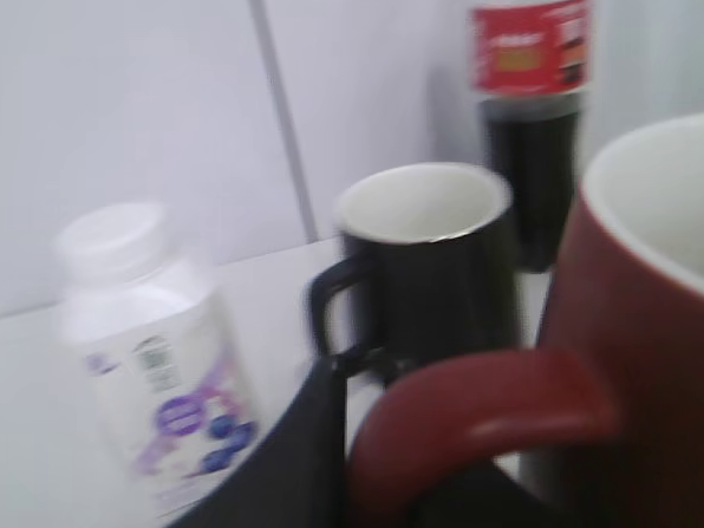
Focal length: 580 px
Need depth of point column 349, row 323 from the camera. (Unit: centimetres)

Around 28.9 centimetres.

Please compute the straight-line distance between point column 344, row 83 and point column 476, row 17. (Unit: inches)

My estimate is 4.2 inches.

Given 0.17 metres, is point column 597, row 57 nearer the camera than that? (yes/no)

No

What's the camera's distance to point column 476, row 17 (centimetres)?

That's 30.6 centimetres.

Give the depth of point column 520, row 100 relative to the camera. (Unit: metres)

Estimated at 0.313 metres.

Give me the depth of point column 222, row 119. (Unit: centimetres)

Around 37.8 centimetres.

